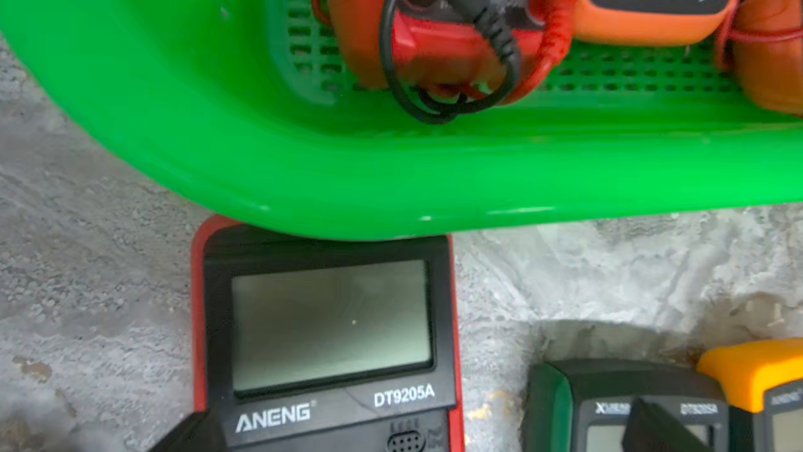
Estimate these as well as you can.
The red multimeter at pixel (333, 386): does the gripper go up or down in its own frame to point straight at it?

Down.

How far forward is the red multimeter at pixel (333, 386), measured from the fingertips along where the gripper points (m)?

About 0.029 m.

